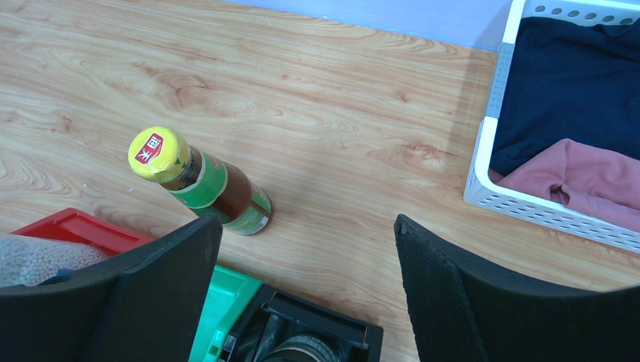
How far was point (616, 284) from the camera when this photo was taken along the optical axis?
0.994 ft

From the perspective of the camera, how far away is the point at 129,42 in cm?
46.1

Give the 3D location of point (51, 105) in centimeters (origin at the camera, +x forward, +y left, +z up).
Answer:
(44.5, 36.8, 10.2)

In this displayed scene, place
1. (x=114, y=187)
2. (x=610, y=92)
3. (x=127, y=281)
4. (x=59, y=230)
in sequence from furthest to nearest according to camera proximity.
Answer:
1. (x=114, y=187)
2. (x=59, y=230)
3. (x=610, y=92)
4. (x=127, y=281)

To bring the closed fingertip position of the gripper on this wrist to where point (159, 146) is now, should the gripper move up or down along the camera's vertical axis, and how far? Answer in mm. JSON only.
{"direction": "up", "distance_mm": 38}

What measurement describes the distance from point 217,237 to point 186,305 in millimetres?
37

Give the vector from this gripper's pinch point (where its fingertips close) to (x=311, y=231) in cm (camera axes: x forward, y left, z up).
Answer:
(20.3, 0.0, -3.8)

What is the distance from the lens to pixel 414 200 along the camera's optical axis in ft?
1.144

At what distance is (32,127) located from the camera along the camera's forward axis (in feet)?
1.436

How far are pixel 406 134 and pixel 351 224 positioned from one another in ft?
0.398

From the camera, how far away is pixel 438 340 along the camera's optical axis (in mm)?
92

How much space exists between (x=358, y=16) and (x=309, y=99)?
4.97 inches

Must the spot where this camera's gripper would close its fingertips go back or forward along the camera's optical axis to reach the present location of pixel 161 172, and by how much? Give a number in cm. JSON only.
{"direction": "forward", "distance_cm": 3.4}

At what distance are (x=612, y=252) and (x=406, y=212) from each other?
0.646 ft

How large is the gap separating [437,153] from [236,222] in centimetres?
22.8

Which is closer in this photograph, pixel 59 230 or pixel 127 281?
pixel 127 281

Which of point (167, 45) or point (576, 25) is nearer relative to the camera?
point (576, 25)

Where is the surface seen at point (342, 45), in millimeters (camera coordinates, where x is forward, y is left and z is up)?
(416, -32, 171)

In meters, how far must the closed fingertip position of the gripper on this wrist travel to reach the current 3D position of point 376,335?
0.184

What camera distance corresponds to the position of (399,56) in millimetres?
402

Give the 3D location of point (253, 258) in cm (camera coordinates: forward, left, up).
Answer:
(35.1, 6.9, -8.6)

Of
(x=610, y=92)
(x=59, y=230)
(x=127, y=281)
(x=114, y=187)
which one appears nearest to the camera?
(x=127, y=281)

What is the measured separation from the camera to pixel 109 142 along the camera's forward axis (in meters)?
0.416

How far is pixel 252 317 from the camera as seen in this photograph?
27.6 cm

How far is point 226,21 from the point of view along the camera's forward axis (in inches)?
17.77

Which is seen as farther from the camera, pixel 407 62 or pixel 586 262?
pixel 407 62

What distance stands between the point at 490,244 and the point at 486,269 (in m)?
0.281
